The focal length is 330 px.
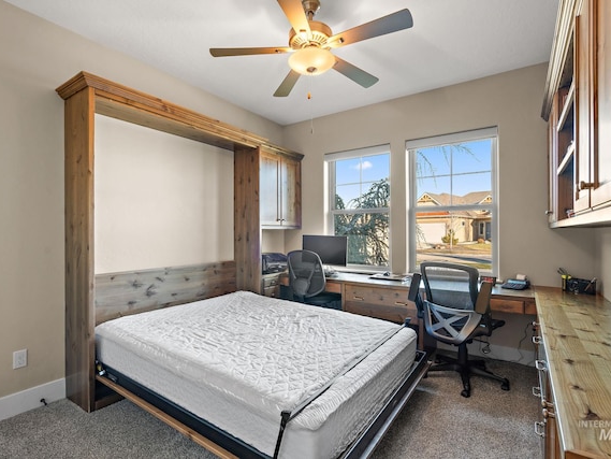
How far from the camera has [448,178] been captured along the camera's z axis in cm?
354

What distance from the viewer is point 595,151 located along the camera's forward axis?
3.69 feet

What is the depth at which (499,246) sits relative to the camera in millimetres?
3158

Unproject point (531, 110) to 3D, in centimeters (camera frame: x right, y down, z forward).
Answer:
(208, -110, 299)

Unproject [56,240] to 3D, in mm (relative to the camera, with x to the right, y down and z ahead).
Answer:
(-1844, 80, 2479)

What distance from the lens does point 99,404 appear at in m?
2.33

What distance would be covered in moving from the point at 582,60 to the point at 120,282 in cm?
324

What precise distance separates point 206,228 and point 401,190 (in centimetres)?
220

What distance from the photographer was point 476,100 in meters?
3.24

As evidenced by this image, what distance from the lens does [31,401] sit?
7.67 ft

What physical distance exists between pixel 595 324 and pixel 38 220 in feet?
11.7

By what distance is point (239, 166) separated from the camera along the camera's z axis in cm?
385

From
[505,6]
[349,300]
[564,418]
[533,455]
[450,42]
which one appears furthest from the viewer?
[349,300]

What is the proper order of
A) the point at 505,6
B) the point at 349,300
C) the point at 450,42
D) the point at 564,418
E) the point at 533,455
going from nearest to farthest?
the point at 564,418
the point at 533,455
the point at 505,6
the point at 450,42
the point at 349,300

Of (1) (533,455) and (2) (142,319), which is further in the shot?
(2) (142,319)

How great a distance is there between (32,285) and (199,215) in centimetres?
150

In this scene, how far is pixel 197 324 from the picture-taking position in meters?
2.44

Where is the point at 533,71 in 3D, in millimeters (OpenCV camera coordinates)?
(2074, -1436, 2950)

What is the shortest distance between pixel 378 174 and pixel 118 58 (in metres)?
2.85

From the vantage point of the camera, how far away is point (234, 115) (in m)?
3.92

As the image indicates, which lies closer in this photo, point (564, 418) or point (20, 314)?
point (564, 418)

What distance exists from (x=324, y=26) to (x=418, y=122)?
1915 millimetres

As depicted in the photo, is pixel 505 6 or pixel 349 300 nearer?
pixel 505 6
